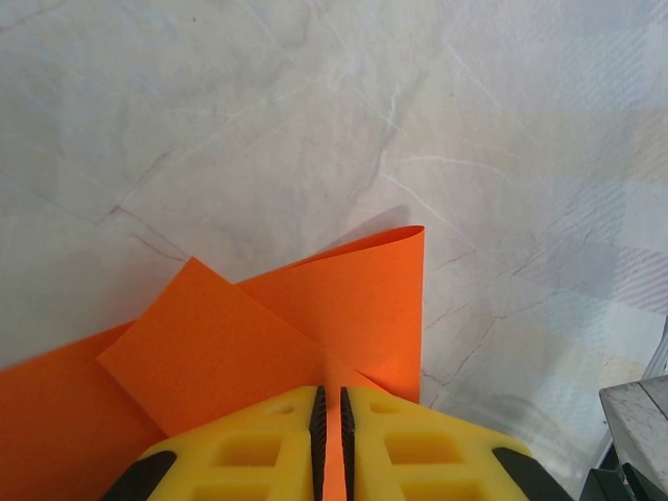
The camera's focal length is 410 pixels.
[request] If I drew a straight line from point column 284, row 312 to the paper @ column 273, row 339, how long would it be, in inches?
[reply] roughly 0.2 in
[request] Tell me the depth offset from the paper @ column 273, row 339 to point column 425, row 248. Measure in inches.
[reply] Just about 1.2 in.
[request] how far between point column 241, row 398 and point column 74, row 437
Measure in inches.
[reply] Just about 1.1 in.
